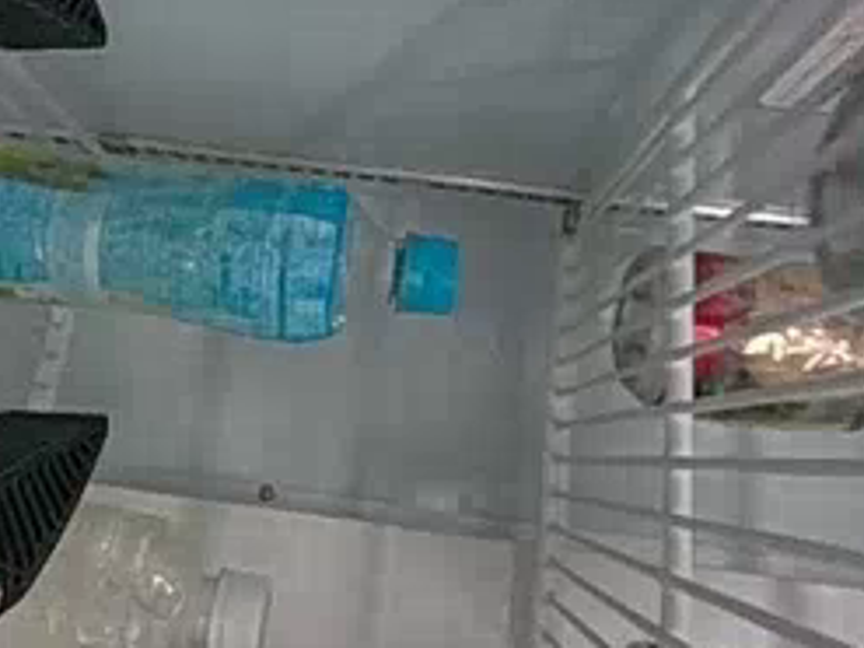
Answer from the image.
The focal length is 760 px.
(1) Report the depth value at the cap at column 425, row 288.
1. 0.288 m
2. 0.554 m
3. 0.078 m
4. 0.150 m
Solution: 1
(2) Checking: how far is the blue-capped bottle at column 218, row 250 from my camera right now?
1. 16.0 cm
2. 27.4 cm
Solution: 2
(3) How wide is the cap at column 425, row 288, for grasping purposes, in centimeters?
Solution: 2.3 cm
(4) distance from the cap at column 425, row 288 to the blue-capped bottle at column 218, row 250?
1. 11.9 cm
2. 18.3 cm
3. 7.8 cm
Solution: 3
